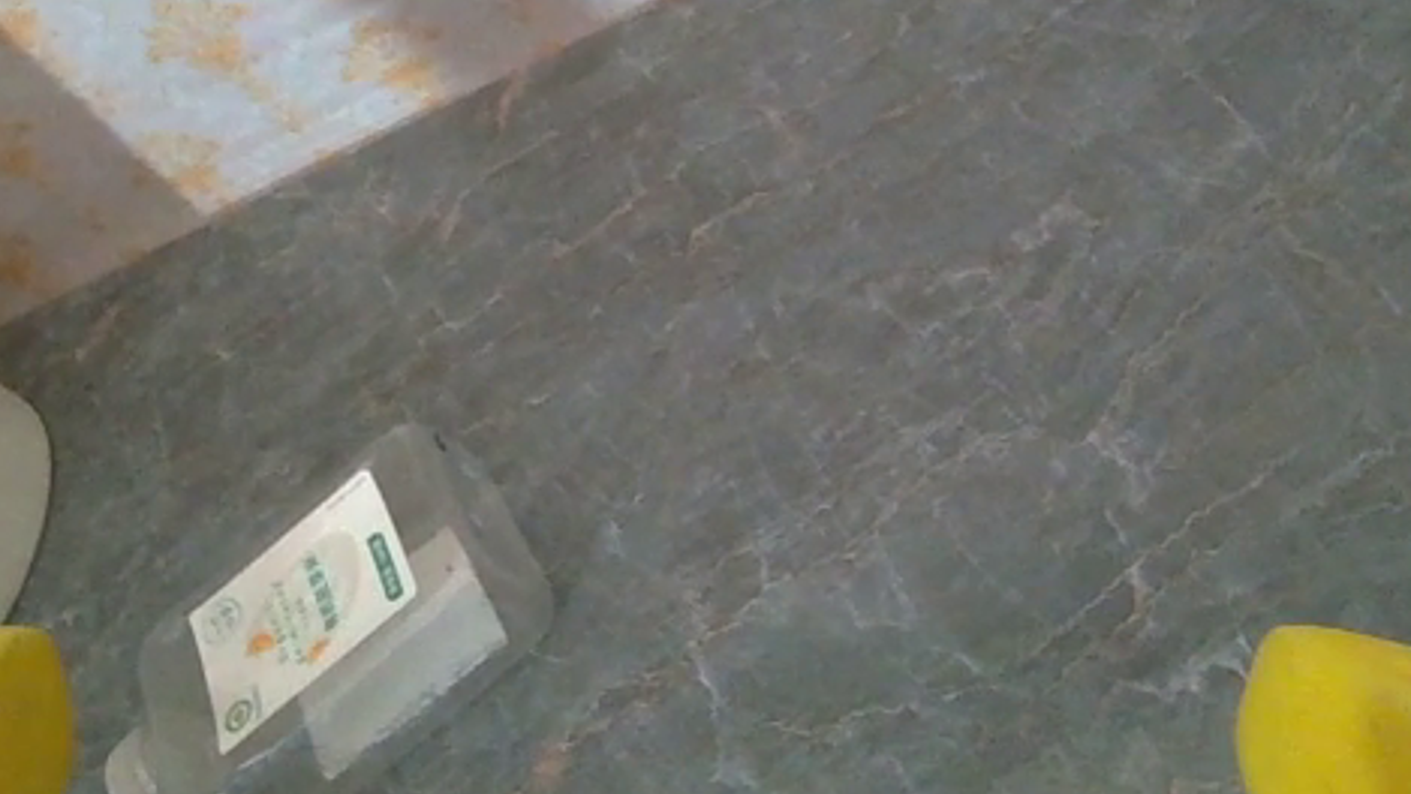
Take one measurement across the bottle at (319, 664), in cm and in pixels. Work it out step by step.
Physical size ≈ 8.7 cm
Edge pixels: (241, 570), (397, 757)
Size in the image = √((397 − 241)² + (757 − 570)²) = 244 px
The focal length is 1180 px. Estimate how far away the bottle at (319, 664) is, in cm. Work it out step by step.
Distance = focal length × physical size / size in the image = 1180 × 8.7 / 244 = 42.1 cm
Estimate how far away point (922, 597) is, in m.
0.362
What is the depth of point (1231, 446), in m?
0.344
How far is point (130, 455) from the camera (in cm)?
57.8
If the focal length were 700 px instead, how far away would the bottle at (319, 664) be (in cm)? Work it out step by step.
Distance = focal length × physical size / size in the image = 700 × 8.7 / 244 = 25.0 cm
